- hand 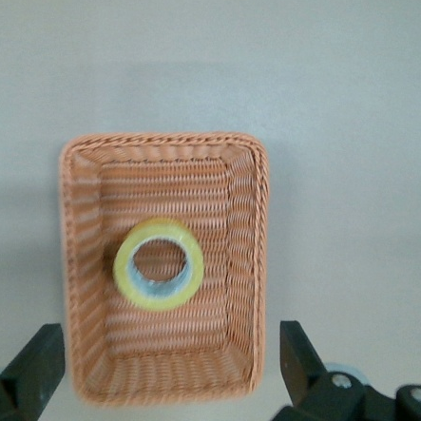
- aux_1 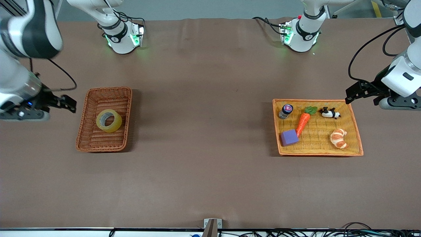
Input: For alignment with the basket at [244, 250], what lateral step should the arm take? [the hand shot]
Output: 76 mm right.
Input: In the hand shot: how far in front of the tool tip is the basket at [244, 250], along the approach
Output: 302 mm.
